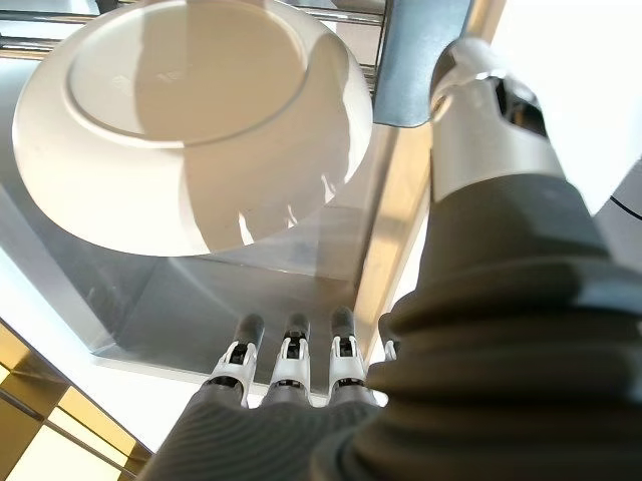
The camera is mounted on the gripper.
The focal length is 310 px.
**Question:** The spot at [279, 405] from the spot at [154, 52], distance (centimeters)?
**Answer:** 13.5 centimeters

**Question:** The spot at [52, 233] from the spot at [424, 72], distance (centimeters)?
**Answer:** 39.2 centimeters

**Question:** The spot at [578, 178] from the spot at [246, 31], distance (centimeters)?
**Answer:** 16.5 centimeters

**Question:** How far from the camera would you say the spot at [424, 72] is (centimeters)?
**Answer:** Roughly 15.5 centimeters.

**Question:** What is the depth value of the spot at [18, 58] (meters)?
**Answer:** Approximately 0.252 meters.

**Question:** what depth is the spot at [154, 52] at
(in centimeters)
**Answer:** Approximately 12.1 centimeters.

